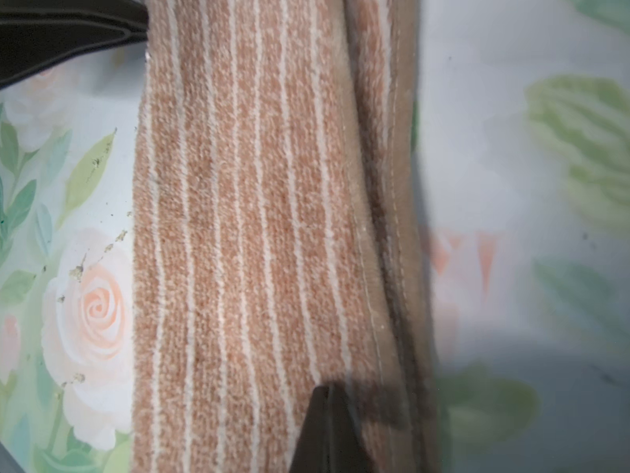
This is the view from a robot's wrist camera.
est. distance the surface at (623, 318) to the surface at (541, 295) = 0.7 inches
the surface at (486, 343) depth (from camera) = 3.2 inches
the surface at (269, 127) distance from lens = 4.2 inches
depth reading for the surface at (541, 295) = 3.0 inches
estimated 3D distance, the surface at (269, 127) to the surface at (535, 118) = 3.5 inches
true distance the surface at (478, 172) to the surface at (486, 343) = 2.0 inches
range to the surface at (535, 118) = 3.2 inches
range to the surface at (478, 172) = 3.4 inches
